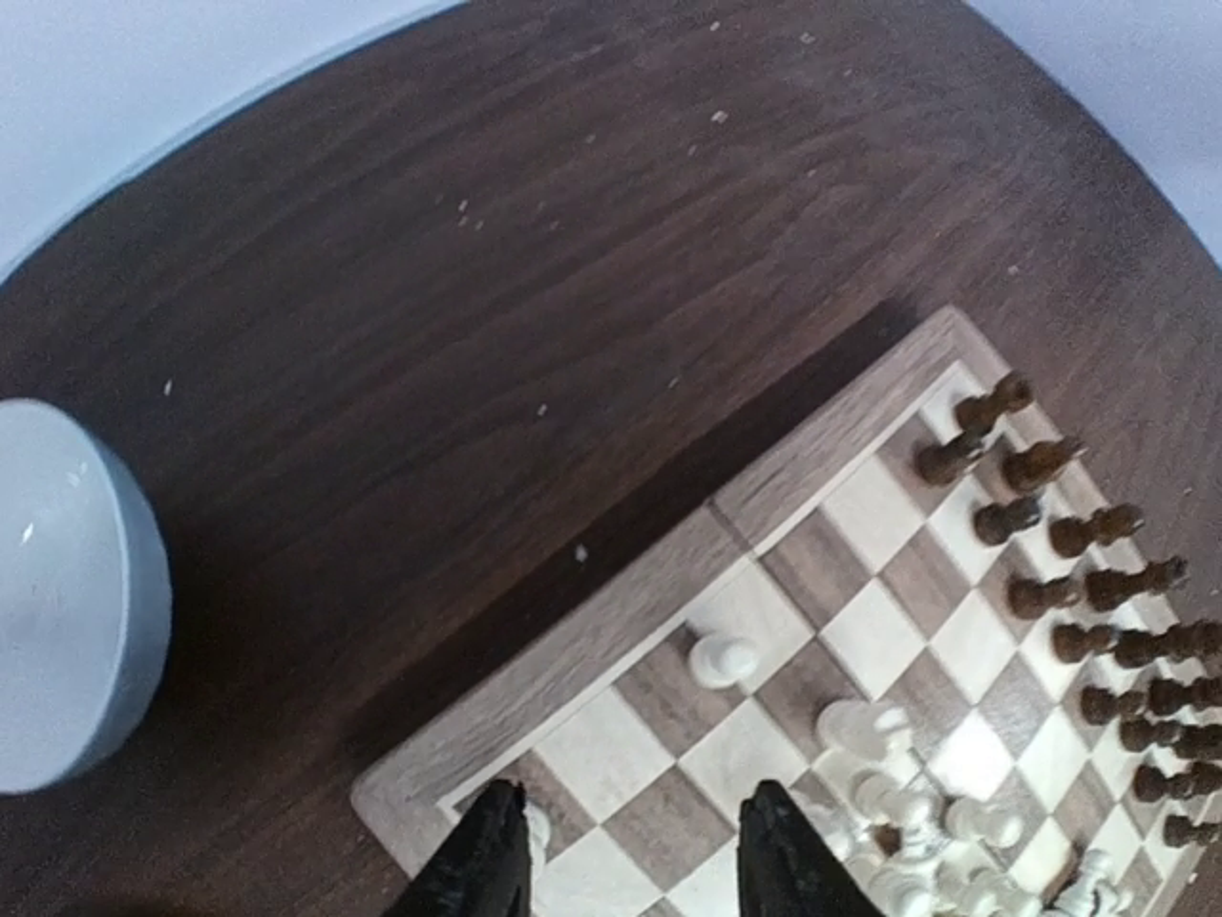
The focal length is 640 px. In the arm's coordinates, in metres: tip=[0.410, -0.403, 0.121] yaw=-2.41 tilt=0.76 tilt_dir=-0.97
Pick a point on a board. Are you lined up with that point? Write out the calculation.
Board: pixel (854, 572)
Going straight down, the gripper lands at: (598, 756)
Error right in the image: about 0.083 m
Error up in the image: about 0.056 m
Image right, in the arm's axes = (cos(yaw), sin(yaw)) = (cos(-2.41), sin(-2.41)) = (-0.744, -0.668)
Image up, in the arm's axes = (-sin(yaw), cos(yaw)) = (0.668, -0.744)
Move = error right * image right + error up * image up = 0.083 * (-0.744, -0.668) + 0.056 * (0.668, -0.744) = (-0.024, -0.097) m
New position = tip + move = (0.410, -0.403) + (-0.024, -0.097) = (0.386, -0.500) m
Distance to move = sqrt((-0.024)^2 + (-0.097)^2) = 0.100 m
Lined up (within 0.02 m)? 0.100 >= 0.02, so no
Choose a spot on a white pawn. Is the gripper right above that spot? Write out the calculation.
White pawn: pixel (722, 660)
Going straight down, the gripper lands at: (598, 756)
Error right in the image: about 0.035 m
Error up in the image: about 0.029 m
Image right, in the arm's axes = (cos(yaw), sin(yaw)) = (cos(-2.41), sin(-2.41)) = (-0.744, -0.668)
Image up, in the arm's axes = (-sin(yaw), cos(yaw)) = (0.668, -0.744)
Move = error right * image right + error up * image up = 0.035 * (-0.744, -0.668) + 0.029 * (0.668, -0.744) = (-0.007, -0.045) m
New position = tip + move = (0.410, -0.403) + (-0.007, -0.045) = (0.403, -0.448) m
Distance to move = sqrt((-0.007)^2 + (-0.045)^2) = 0.046 m
Lined up (within 0.02 m)? 0.046 >= 0.02, so no
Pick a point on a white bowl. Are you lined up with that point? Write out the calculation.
White bowl: pixel (83, 553)
Going straight down, the gripper lands at: (598, 756)
Error right in the image: about -0.178 m
Error up in the image: about 0.047 m
Image right, in the arm's axes = (cos(yaw), sin(yaw)) = (cos(-2.41), sin(-2.41)) = (-0.744, -0.668)
Image up, in the arm's axes = (-sin(yaw), cos(yaw)) = (0.668, -0.744)
Move = error right * image right + error up * image up = -0.178 * (-0.744, -0.668) + 0.047 * (0.668, -0.744) = (0.164, 0.084) m
New position = tip + move = (0.410, -0.403) + (0.164, 0.084) = (0.574, -0.319) m
Distance to move = sqrt(0.164^2 + 0.084^2) = 0.184 m
Lined up (within 0.02 m)? 0.184 >= 0.02, so no
